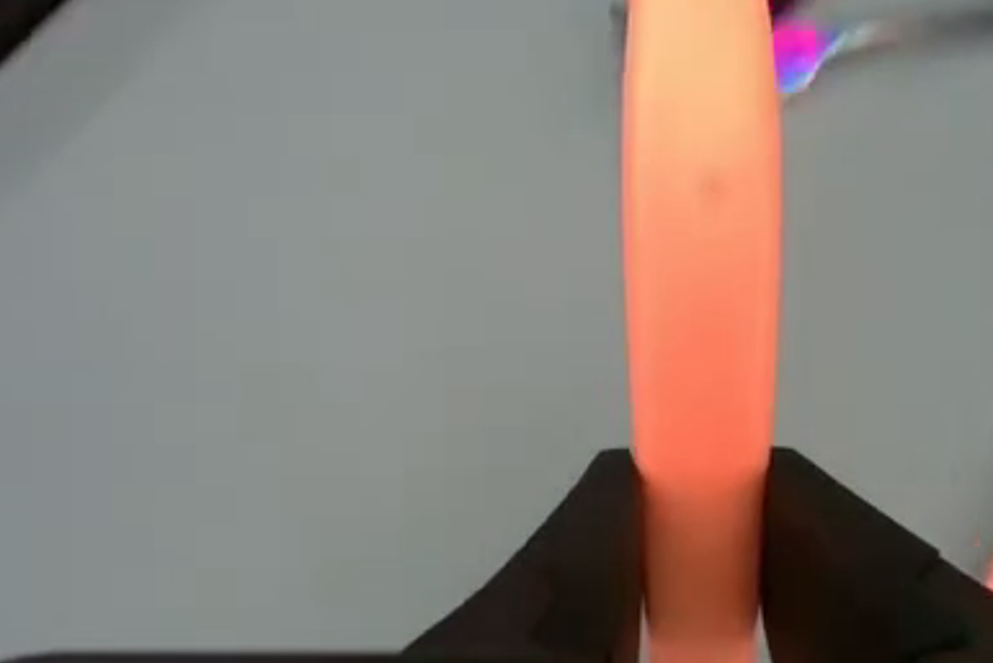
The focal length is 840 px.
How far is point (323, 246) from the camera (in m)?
0.214
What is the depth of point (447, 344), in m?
0.211
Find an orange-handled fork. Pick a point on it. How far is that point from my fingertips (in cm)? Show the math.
Where the fingertips would meet: pixel (693, 484), depth ≈ 11.0 cm
Orange-handled fork: pixel (705, 176), depth ≈ 8.1 cm
Ahead = object depth − fingertip depth = 8.1 − 11.0 = -2.9 cm
Right of the fingertips ≈ -0.1 cm
Down from the fingertips ≈ -3.5 cm
Straight-line distance = √(ahead² + right² + down²) = √((-2.9)² + (-0.1)² + (-3.5)²) = 4.5 cm
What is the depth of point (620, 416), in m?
0.213
